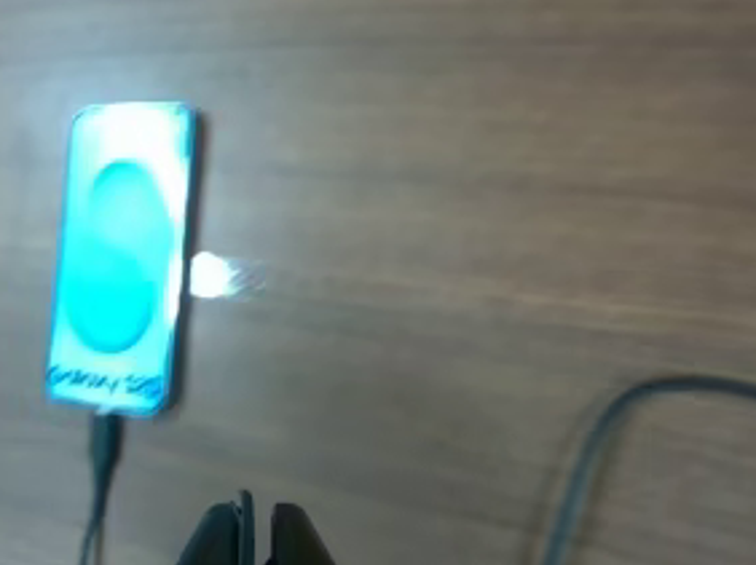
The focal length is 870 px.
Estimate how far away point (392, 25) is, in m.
0.386
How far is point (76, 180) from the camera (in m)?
0.437
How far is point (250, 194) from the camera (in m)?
0.403
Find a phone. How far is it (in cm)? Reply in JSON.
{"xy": [132, 137], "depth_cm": 42.5}
